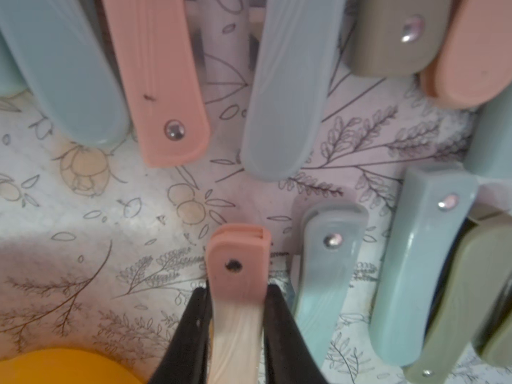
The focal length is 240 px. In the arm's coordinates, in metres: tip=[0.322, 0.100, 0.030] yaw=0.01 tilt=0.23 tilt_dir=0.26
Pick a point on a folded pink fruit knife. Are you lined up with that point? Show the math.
Folded pink fruit knife: at (237, 266)
Spot straight below the gripper: (236, 305)
Gap right in the picture: about -0.001 m
Gap up in the picture: about 0.021 m
Picture right, in the arm's axes = (cos(yaw), sin(yaw)) = (cos(0.01), sin(0.01)) = (1.000, 0.010)
Picture up, in the arm's axes = (-sin(yaw), cos(yaw)) = (-0.010, 1.000)
Move = gap right * picture right + gap up * picture up = -0.001 * (1.000, 0.010) + 0.021 * (-0.010, 1.000) = (-0.001, 0.021) m
Target = tip + move = (0.322, 0.100) + (-0.001, 0.021) = (0.321, 0.121) m
Length of the move = sqrt((-0.001)^2 + 0.021^2) = 0.021 m
Lined up (within 0.02 m)? 0.021 >= 0.02, so no
